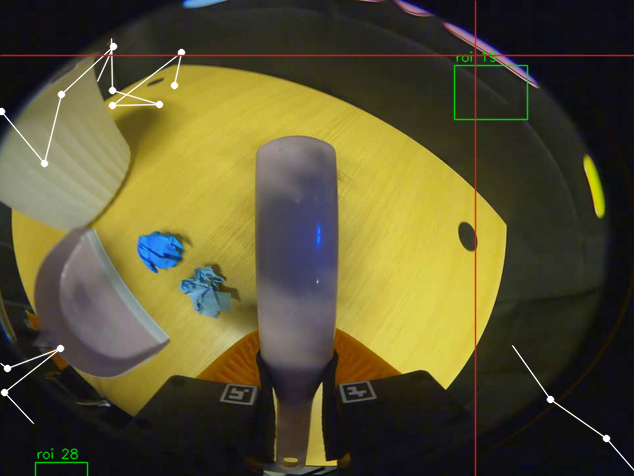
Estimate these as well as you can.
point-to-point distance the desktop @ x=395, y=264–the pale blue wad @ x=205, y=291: 0.213 m
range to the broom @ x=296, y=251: 0.086 m
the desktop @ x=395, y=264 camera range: 0.245 m
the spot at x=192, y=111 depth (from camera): 0.252 m
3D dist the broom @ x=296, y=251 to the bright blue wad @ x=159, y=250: 0.169 m
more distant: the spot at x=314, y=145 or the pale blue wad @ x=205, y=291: the pale blue wad @ x=205, y=291
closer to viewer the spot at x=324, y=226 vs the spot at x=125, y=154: the spot at x=324, y=226
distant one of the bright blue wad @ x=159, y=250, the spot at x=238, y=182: the spot at x=238, y=182
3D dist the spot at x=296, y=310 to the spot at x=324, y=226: 0.043 m
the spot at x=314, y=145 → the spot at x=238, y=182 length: 0.174 m
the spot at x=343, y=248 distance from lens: 0.239 m
